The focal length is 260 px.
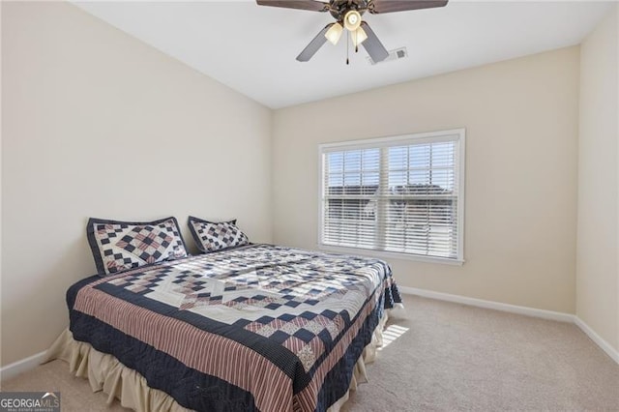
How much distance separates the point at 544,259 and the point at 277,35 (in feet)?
11.3

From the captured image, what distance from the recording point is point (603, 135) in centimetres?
215

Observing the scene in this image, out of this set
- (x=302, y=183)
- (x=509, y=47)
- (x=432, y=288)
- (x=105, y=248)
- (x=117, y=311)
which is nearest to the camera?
(x=117, y=311)

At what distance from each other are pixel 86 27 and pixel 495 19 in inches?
133

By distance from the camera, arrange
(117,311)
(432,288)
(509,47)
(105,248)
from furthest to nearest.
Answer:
(432,288)
(509,47)
(105,248)
(117,311)

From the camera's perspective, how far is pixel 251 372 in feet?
3.45

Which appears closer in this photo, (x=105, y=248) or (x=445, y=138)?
(x=105, y=248)

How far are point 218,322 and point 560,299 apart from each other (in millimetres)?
3249

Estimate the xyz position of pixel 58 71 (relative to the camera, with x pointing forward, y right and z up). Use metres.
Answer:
(1.95, -1.90, 1.02)

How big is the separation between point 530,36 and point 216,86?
333 cm

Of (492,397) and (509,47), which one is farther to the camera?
(509,47)

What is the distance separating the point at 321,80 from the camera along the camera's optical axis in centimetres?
325

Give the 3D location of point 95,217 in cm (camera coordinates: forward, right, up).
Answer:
(216, -180, -9)

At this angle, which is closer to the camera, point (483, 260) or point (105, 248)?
point (105, 248)

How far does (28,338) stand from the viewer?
72.1 inches

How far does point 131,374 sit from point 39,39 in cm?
239

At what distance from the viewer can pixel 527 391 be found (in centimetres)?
163

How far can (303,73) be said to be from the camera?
306 cm

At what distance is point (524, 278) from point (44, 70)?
4.62m

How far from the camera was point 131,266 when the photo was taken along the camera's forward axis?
6.87 feet

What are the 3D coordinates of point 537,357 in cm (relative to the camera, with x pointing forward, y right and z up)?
(197, 175, -116)

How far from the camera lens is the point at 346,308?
1518mm

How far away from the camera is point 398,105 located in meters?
3.30
